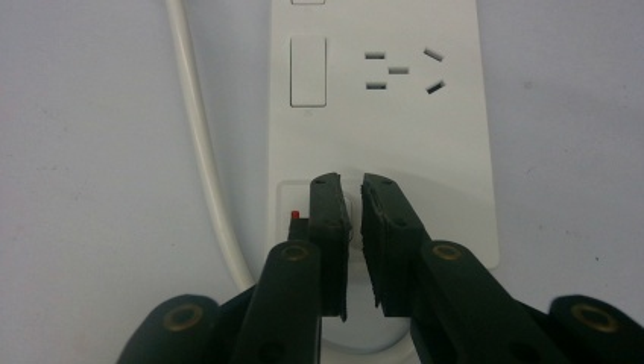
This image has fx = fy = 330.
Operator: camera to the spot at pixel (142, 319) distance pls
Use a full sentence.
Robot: Measured from the camera, the spot at pixel (142, 319) is 13.4 centimetres away.
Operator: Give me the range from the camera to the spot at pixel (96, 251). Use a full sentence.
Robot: Looking through the camera, the spot at pixel (96, 251) is about 13.8 centimetres away.
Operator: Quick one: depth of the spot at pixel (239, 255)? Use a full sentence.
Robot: The spot at pixel (239, 255) appears at a camera distance of 13.1 centimetres.
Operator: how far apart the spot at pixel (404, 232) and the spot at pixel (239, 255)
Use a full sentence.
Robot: The straight-line distance between the spot at pixel (404, 232) and the spot at pixel (239, 255) is 8.0 centimetres.
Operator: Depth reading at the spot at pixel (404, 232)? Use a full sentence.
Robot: The spot at pixel (404, 232) is at a depth of 7.2 centimetres.
